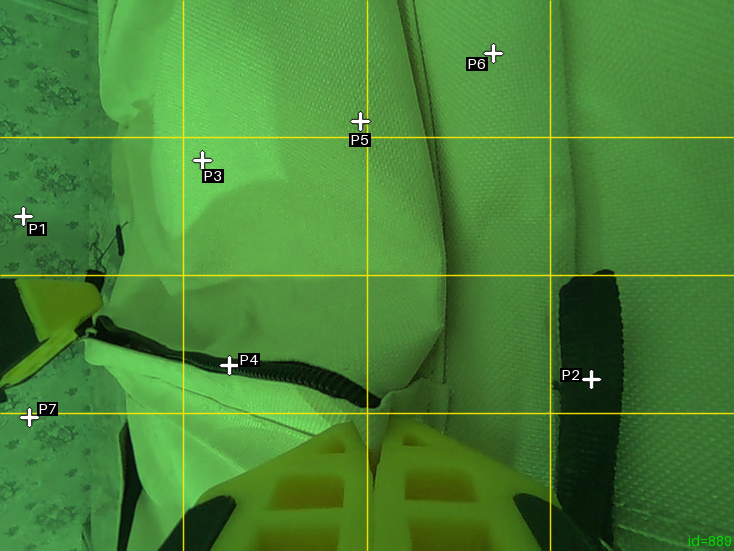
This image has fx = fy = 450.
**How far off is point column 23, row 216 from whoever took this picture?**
57.1 cm.

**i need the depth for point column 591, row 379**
8.1 cm.

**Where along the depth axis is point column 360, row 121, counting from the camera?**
10.5 cm.

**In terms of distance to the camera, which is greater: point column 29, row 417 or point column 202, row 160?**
Point column 29, row 417.

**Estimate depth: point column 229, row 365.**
11.5 cm.

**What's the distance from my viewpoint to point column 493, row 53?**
9.3 cm.

